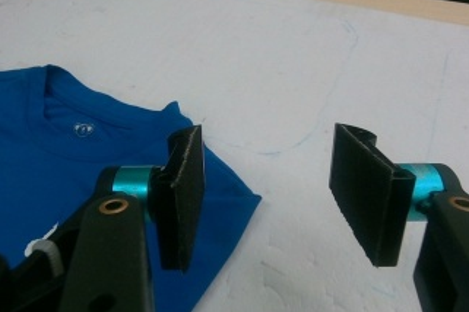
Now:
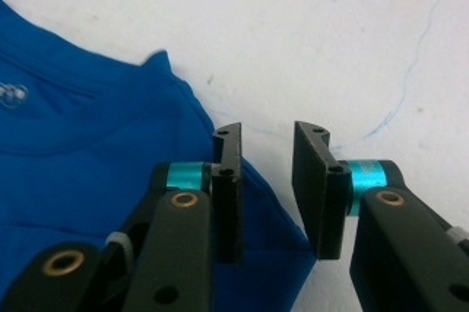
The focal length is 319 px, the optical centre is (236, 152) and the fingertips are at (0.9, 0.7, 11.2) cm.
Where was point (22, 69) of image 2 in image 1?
[88, 115]
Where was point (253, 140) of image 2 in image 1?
[228, 152]
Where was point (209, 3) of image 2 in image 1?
[204, 76]
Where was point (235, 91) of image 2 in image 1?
[219, 124]
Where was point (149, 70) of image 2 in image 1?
[166, 112]
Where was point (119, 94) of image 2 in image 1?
[149, 126]
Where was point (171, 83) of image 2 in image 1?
[180, 119]
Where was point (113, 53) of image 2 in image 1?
[144, 105]
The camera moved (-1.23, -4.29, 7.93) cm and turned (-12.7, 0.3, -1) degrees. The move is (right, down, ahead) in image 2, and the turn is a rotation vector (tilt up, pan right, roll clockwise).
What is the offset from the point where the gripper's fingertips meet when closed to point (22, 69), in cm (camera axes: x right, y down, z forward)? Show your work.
In image 1: (88, 115)
Lens distortion: small
With the camera's turn undone = (88, 115) rotated by (12.7, -0.3, 1) degrees = (79, 37)
Shift in x = 79 − 22 = 57 px
Pixels from centre = 79 − 236 = -157 px
Depth = (focal length × move right − pixels from centre × move ahead) / shift = (319 × (-1.23) − (-157) × 7.93) / 57 = (-392.37 − (-1245.01)) / 57 = 852.64 / 57 = 15.0 cm
Right of the camera = (x − centre x) × depth / focal length = (22 − 236) × 15.0 / 319 = -10.1 cm
Down from the camera = (y − centre y) × depth / focal length = (69 − 152) × 15.0 / 319 = -3.9 cm
Offset = (right, down, depth) − fingertips = (-10.1, -3.9, 15.0) − (0.9, 0.7, 11.2) = (-11.0, -4.6, 3.8) cm
Between the fingers? no
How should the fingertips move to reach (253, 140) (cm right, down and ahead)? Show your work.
In image 1: (228, 152)
Lens distortion: small
With the camera's turn undone = (228, 152) rotated by (12.7, -0.3, 1) degrees = (227, 80)
Shift in y = 80 − 140 = -60 px
Pixels from centre = 80 − 152 = -72 px
Depth = (focal length × move down − pixels from centre × move ahead) / shift = (319 × (-4.29) − (-72) × 7.93) / (-60) = (-1368.51 − (-570.96)) / (-60) = -797.55 / (-60) = 13.3 cm
Right of the camera = (x − centre x) × depth / focal length = (253 − 236) × 13.3 / 319 = 0.7 cm
Down from the camera = (y − centre y) × depth / focal length = (140 − 152) × 13.3 / 319 = -0.5 cm
Offset = (right, down, depth) − fingertips = (0.7, -0.5, 13.3) − (0.9, 0.7, 11.2) = (-0.2, -1.2, 2.1) cm
Between the fingers? no
